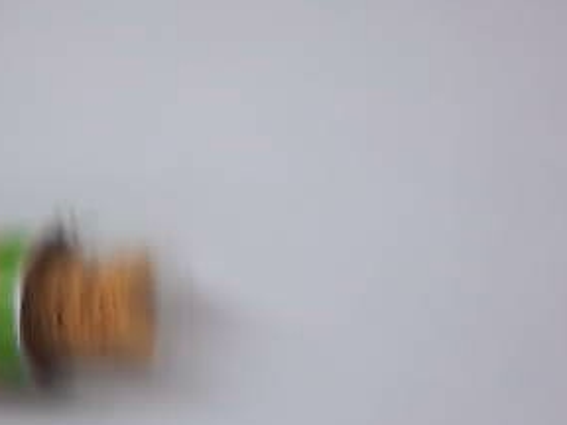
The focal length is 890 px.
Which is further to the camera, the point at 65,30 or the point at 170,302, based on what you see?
the point at 65,30

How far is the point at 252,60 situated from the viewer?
484mm

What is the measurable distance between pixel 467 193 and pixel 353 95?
0.080m

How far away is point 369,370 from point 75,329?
0.423 feet

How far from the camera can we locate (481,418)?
37.6 centimetres

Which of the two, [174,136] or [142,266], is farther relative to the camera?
[174,136]

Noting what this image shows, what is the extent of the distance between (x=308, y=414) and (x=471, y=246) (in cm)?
10.5

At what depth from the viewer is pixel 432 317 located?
400 mm

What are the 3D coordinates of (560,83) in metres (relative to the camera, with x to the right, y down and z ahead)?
(0.132, -0.062, 0.438)

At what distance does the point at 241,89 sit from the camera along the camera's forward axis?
1.566ft

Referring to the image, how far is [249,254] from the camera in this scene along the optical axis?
43.2 cm

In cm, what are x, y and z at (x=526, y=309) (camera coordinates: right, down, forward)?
(10.3, 4.1, 39.4)

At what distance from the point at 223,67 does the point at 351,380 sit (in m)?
0.188

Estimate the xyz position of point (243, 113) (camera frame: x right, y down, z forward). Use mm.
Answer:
(-21, -53, 470)

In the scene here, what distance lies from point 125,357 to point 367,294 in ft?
0.378

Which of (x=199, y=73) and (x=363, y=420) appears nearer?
(x=363, y=420)

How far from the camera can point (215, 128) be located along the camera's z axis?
0.469 meters

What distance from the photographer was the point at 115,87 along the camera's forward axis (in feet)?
1.630

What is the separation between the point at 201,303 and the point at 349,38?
16.4 centimetres

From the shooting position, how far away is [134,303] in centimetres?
38.6

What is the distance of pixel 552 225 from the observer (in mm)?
408
